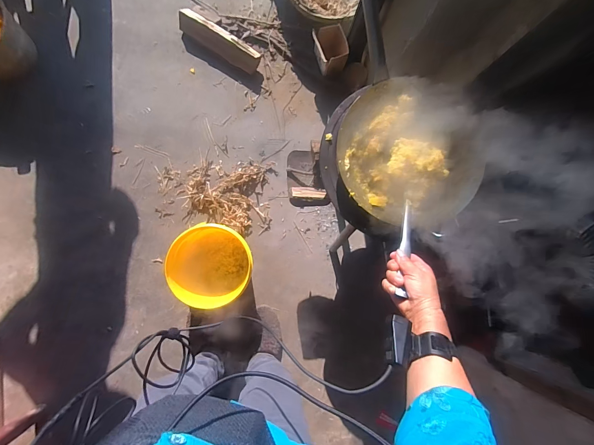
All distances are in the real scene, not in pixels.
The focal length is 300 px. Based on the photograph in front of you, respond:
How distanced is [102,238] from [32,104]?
603 mm

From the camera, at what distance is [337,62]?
1.21m

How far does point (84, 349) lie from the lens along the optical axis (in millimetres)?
1104

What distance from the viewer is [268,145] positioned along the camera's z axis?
1.23 meters

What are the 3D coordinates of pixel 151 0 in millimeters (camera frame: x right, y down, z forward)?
(-628, -958, 1285)

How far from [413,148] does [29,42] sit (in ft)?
4.91

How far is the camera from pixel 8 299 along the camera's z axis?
1.11 metres

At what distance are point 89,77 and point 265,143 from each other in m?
0.76

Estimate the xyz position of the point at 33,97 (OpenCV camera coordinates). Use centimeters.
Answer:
(-103.3, -49.2, 117.1)

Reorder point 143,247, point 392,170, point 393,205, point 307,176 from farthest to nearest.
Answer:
point 143,247, point 307,176, point 393,205, point 392,170

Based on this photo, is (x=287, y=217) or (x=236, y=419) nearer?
(x=236, y=419)

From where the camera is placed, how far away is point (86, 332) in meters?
1.11

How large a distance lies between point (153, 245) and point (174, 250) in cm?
28.7

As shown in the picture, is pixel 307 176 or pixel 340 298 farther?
pixel 340 298

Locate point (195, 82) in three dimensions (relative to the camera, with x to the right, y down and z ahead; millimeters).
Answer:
(-421, -579, 1233)

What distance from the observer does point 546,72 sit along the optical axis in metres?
0.84

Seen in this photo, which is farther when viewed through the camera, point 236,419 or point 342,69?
point 342,69

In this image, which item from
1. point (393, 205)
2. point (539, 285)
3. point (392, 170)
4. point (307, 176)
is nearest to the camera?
point (539, 285)

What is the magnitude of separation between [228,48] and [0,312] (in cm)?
132.8

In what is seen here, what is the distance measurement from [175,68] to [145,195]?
0.55 m

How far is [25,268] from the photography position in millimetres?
1125

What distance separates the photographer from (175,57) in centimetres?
124.6

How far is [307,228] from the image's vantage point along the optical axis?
3.979 feet
